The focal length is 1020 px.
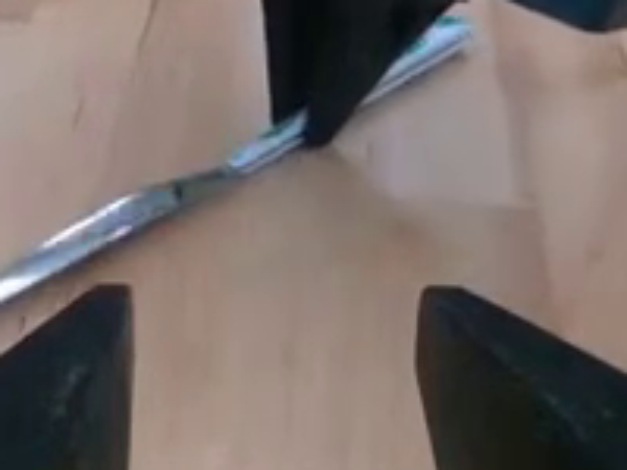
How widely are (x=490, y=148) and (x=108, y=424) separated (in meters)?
0.275

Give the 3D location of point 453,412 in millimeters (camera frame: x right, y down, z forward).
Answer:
(13, 16, 98)

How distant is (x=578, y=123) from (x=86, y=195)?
0.172 m

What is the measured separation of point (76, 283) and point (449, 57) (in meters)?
0.175

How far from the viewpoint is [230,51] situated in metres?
0.380

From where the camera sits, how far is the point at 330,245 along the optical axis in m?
0.310

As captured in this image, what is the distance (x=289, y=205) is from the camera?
1.054ft

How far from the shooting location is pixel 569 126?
1.187 feet

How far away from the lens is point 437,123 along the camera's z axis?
1.173 ft

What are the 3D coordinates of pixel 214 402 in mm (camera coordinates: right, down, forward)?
(-26, 43, 265)

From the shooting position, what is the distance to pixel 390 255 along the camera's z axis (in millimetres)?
309

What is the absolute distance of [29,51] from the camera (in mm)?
370

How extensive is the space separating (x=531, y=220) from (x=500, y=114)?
55 mm

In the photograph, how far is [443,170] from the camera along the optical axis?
33.9cm

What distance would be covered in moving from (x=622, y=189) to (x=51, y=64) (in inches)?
7.97

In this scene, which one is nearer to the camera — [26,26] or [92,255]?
[92,255]

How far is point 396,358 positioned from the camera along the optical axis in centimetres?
28.1

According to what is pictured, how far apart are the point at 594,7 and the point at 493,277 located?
0.274ft

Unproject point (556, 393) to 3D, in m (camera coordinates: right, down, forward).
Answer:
(0.018, 0.012, 0.082)
